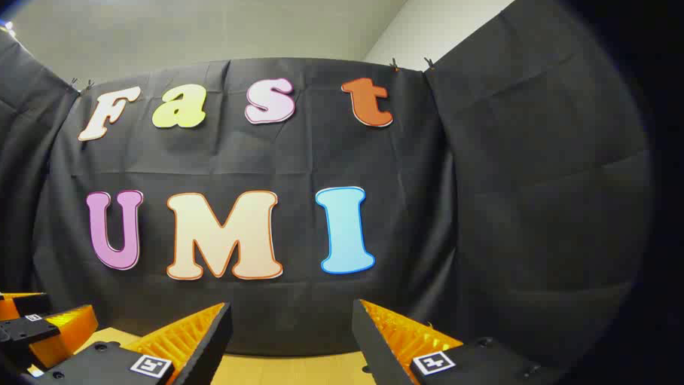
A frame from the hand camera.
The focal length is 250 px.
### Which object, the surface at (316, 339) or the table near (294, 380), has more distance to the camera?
The surface at (316, 339).

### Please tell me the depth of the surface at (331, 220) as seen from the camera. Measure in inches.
30.4 inches.

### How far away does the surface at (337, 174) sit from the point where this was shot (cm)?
83.8 centimeters.

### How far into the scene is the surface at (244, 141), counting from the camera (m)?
0.786 meters.

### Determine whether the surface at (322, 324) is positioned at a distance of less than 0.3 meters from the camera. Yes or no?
No.

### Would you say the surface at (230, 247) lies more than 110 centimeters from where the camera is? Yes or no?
No.

